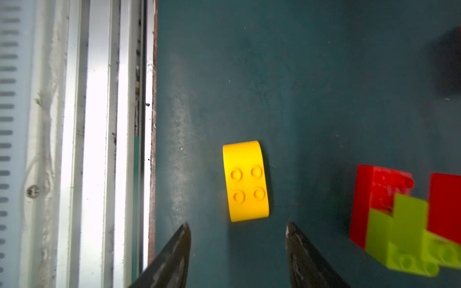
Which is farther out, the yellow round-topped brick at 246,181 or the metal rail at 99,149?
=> The metal rail is the more distant one.
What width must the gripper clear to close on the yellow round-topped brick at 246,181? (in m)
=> Close to 0.03 m.
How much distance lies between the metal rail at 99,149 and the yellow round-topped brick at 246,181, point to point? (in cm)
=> Roughly 14 cm in a straight line.
